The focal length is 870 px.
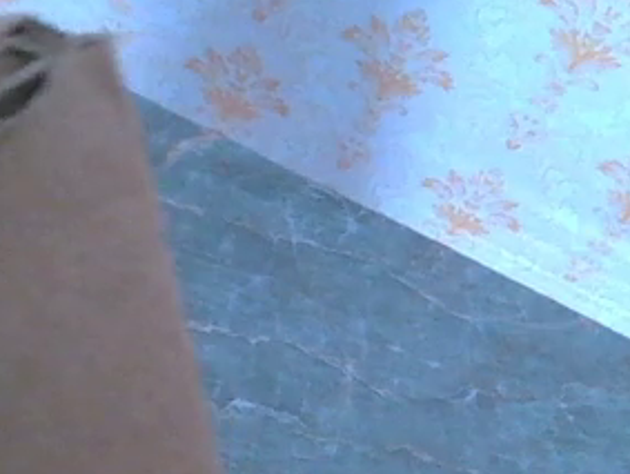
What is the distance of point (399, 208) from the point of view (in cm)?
49.8

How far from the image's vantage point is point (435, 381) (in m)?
0.45

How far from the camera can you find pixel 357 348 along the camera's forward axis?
442 millimetres

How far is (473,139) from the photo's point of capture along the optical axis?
1.481 feet

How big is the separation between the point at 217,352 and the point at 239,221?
0.273ft

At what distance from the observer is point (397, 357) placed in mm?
447

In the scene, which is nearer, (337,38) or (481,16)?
(481,16)

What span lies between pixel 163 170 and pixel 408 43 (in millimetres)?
146

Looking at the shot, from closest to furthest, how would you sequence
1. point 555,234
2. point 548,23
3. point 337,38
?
point 548,23 → point 337,38 → point 555,234

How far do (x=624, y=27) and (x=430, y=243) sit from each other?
164 millimetres

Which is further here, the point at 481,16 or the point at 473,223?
the point at 473,223

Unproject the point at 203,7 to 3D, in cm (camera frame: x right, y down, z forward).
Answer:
(-5.6, -11.5, 44.8)

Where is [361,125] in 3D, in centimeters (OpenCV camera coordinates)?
(2.5, -5.8, 46.7)

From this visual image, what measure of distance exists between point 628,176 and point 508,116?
0.222 feet

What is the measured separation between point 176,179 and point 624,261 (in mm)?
246

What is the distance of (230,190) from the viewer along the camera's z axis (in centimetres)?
47.8

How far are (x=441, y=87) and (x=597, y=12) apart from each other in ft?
0.27

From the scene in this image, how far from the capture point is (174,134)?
0.49 metres

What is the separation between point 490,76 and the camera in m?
0.42

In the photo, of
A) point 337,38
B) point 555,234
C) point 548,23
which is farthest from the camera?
point 555,234

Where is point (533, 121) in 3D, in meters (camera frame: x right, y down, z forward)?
(0.107, -0.056, 0.433)

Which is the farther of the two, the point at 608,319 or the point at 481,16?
the point at 608,319

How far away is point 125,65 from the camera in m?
0.49
